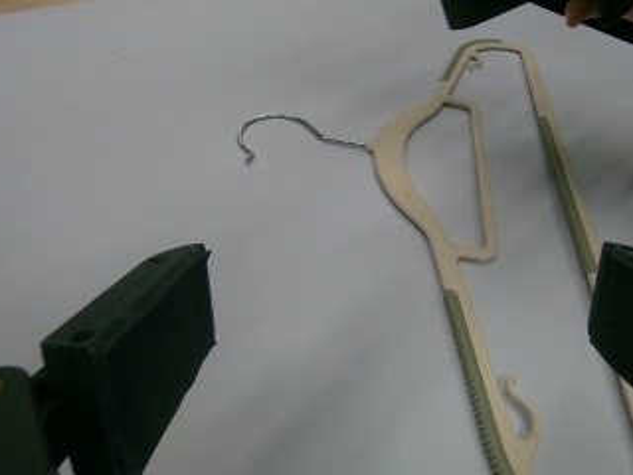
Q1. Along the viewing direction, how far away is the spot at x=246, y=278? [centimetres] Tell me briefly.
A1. I'd estimate 19 centimeters.

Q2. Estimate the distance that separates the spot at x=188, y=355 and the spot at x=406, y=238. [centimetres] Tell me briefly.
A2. Around 15 centimeters.

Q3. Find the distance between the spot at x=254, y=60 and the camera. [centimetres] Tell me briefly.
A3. Its depth is about 33 centimeters.

